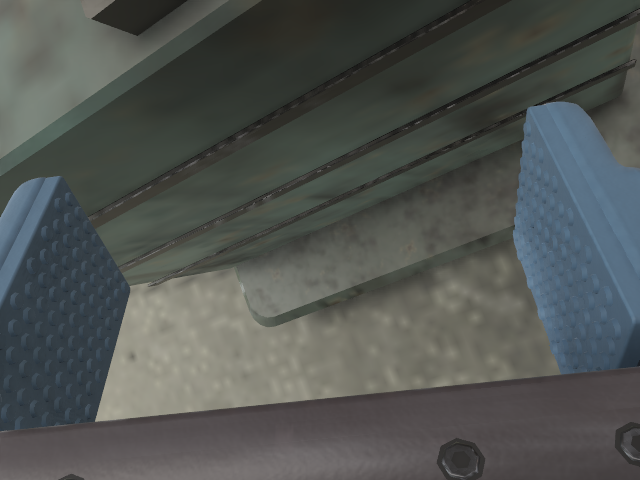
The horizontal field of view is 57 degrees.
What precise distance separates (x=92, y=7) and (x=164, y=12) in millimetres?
28

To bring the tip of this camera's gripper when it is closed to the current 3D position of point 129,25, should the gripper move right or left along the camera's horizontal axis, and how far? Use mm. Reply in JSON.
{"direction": "left", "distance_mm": 73}

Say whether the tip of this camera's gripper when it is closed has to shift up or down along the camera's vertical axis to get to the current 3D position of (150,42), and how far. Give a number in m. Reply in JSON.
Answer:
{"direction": "up", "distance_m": 0.075}

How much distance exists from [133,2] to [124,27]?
1.7cm

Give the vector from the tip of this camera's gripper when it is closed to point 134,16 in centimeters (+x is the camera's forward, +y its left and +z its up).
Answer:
(10.0, 6.9, 8.1)

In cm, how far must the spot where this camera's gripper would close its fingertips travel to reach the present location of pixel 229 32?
13.7

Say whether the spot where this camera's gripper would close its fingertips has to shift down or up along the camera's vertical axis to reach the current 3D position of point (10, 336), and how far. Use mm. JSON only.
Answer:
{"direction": "down", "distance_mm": 23}

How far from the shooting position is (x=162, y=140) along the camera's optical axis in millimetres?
326

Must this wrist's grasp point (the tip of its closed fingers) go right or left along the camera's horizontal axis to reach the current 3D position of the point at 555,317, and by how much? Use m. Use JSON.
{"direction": "right", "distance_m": 0.048}

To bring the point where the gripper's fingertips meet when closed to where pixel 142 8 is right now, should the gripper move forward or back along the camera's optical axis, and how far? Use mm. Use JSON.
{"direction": "forward", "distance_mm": 96}

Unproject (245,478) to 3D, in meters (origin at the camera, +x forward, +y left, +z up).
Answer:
(0.063, 0.008, -0.026)

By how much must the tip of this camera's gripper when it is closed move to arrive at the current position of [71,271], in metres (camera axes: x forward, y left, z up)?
(-0.010, 0.048, -0.013)

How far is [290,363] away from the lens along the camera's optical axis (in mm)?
1166

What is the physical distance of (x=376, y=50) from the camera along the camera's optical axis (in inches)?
12.29

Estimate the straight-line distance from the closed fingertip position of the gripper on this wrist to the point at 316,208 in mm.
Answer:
582

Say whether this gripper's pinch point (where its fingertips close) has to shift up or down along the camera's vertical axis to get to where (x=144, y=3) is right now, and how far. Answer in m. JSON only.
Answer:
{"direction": "up", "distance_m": 0.084}

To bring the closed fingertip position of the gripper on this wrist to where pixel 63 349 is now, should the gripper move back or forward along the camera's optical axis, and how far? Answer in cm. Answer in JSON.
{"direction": "back", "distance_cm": 1.8}

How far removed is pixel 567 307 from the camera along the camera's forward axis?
0.340ft

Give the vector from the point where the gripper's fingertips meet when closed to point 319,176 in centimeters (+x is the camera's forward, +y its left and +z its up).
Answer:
(40.9, -0.4, 5.2)

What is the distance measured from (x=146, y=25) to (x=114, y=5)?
0.069 ft
